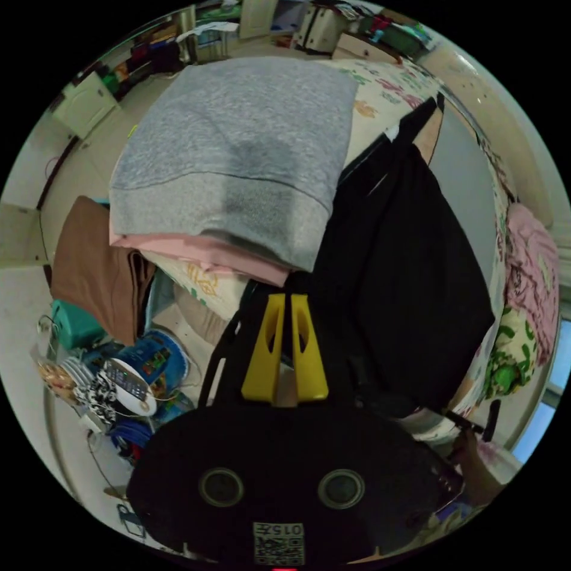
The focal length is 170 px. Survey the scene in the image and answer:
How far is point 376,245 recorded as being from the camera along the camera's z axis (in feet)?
0.79

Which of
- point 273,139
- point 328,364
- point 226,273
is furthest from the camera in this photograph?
point 226,273

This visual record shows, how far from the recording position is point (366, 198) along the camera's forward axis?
231mm

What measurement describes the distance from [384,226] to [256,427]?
297 millimetres

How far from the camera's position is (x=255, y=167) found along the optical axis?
140 mm

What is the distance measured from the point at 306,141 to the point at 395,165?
21.7 cm

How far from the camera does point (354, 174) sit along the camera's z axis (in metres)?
0.23

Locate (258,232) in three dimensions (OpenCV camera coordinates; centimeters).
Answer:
(-2.5, -5.0, 15.5)

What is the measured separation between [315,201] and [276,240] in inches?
2.22

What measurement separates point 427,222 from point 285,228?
0.951 ft

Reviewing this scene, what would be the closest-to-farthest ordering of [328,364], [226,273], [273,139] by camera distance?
[328,364] < [273,139] < [226,273]

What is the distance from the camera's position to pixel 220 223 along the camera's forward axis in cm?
15.3

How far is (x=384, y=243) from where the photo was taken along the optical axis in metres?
0.24

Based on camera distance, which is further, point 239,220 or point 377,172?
point 377,172

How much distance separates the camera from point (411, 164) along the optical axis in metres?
0.23

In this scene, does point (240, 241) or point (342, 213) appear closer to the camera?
point (240, 241)

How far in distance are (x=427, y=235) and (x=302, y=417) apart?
1.144 feet

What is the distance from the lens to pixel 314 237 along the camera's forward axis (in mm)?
168

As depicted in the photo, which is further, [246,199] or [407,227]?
[407,227]

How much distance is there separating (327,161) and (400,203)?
6.88 inches

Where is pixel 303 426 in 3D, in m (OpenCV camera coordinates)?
(0.006, 0.046, 0.043)

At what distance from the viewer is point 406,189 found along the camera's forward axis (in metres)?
0.24

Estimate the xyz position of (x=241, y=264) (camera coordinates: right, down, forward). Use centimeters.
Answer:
(-4.7, -2.3, 17.9)
